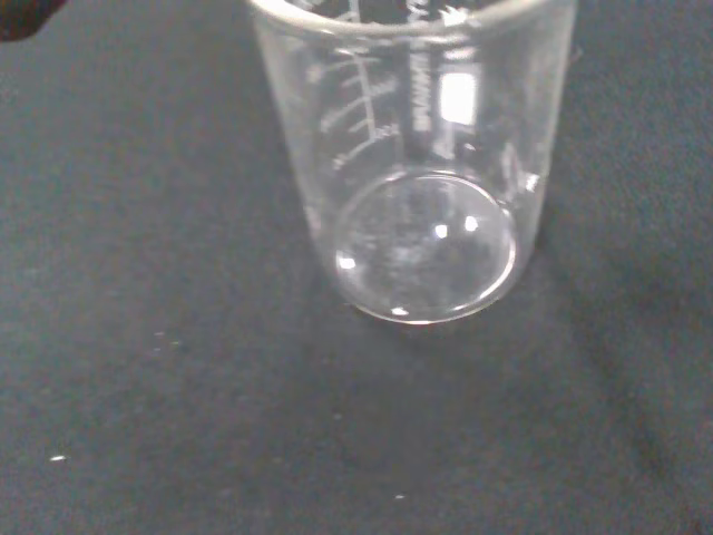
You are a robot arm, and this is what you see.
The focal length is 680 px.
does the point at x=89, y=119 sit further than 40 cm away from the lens no
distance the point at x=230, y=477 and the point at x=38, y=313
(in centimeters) approximately 8.3 cm
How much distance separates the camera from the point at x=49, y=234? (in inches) approximately 8.8 in
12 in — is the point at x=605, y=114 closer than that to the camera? yes
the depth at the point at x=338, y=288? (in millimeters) approximately 198 mm
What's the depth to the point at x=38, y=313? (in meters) approximately 0.205 m
